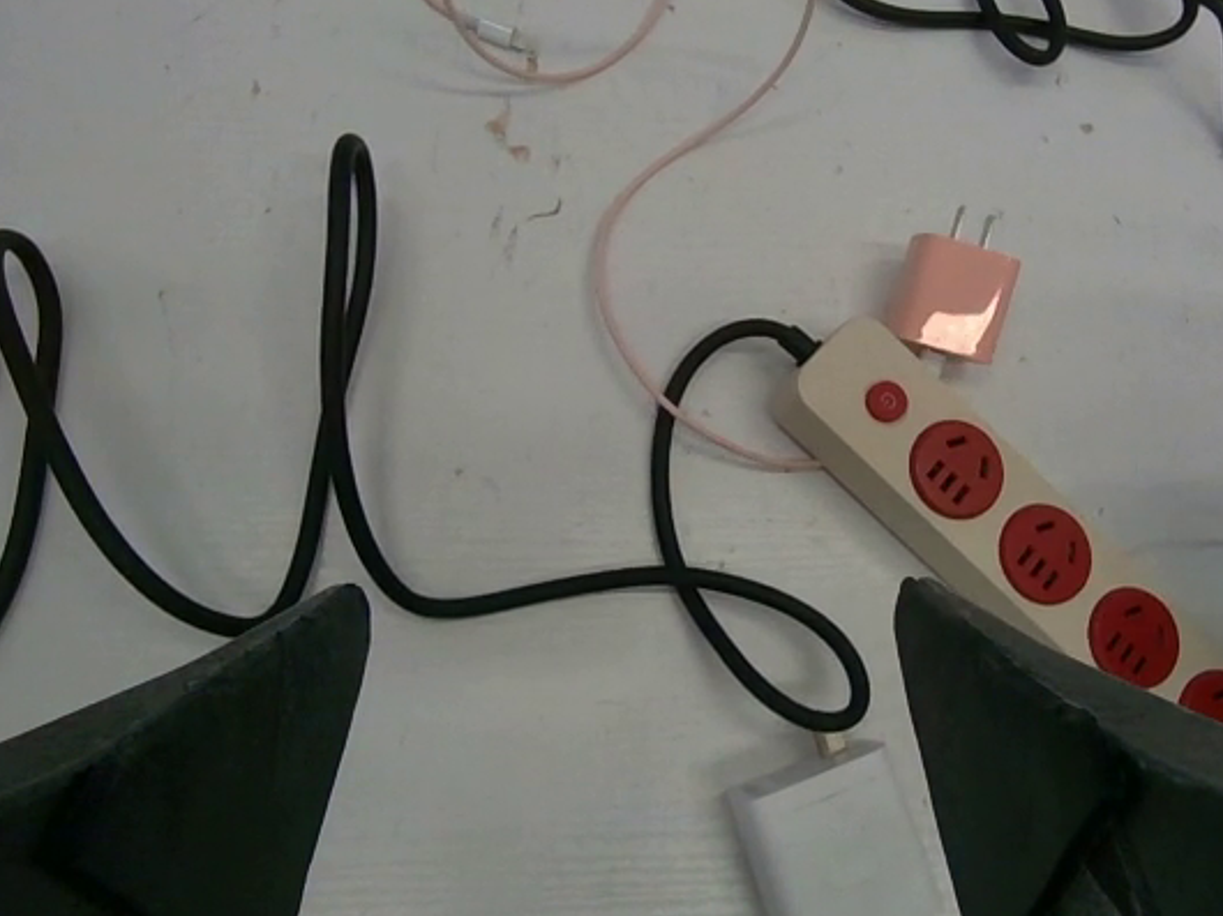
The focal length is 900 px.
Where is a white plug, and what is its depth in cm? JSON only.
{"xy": [831, 841], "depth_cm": 28.8}
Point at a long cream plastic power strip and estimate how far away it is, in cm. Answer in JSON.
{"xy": [871, 414], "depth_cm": 32.3}
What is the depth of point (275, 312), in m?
0.326
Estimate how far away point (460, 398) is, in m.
0.331
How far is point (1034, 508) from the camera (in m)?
0.326
